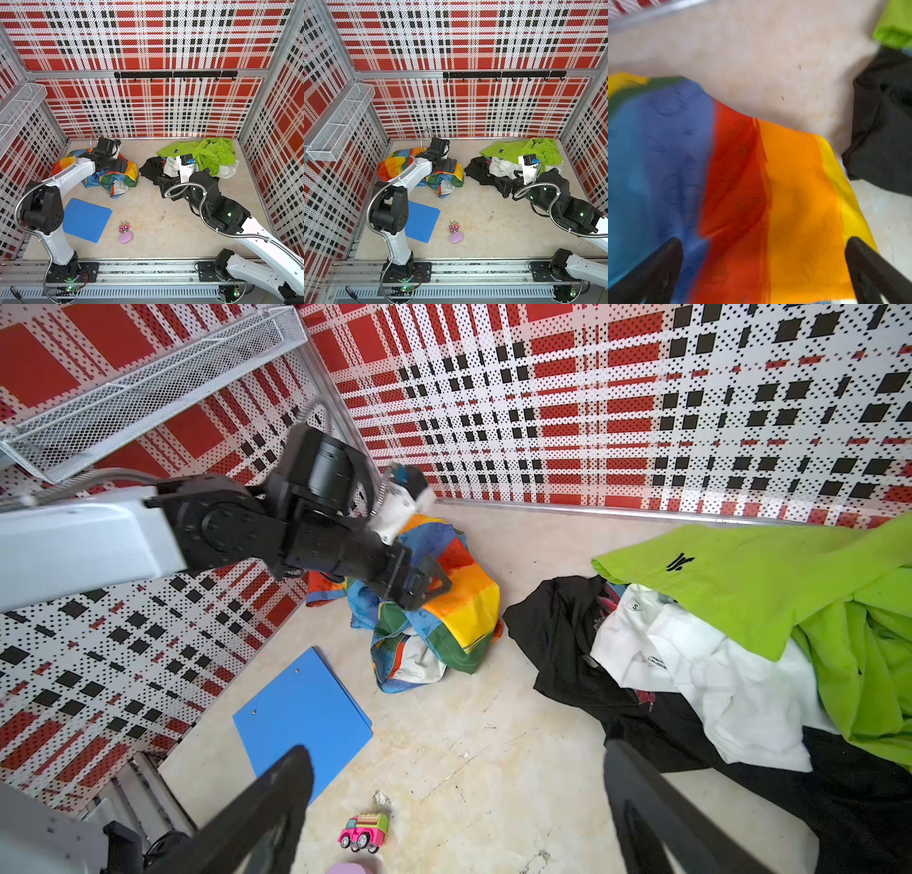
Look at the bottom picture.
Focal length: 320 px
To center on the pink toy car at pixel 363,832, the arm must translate left.
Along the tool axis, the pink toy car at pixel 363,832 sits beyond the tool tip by 14 centimetres.
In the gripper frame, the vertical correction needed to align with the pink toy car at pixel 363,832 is 31 centimetres down.
